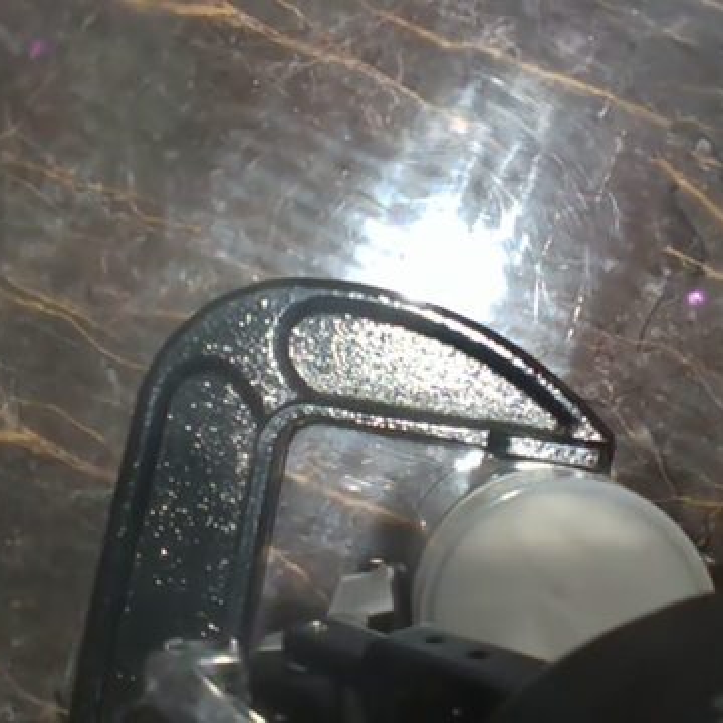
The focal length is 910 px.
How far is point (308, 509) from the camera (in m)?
0.279
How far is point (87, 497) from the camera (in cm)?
28.0
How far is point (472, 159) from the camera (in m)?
0.285
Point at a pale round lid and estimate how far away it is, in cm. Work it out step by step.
Pixel: (557, 559)
Edges: (416, 617), (659, 511)
Apparent size = √((659 − 416)² + (617 − 511)²) = 265 px
Actual size ≈ 6.0 cm
Depth = focal length × actual size ÷ apparent size = 910 × 6.0 ÷ 265 = 20.6 cm
